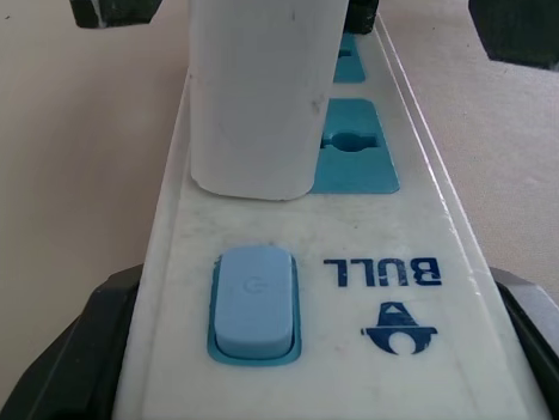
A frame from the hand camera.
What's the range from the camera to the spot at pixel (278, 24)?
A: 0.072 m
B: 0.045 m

A

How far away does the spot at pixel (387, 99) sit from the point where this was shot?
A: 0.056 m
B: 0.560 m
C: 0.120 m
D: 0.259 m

C

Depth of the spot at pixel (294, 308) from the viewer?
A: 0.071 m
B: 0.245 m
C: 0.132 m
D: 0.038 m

A

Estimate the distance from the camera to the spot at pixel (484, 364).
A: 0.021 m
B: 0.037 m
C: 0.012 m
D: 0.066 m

D

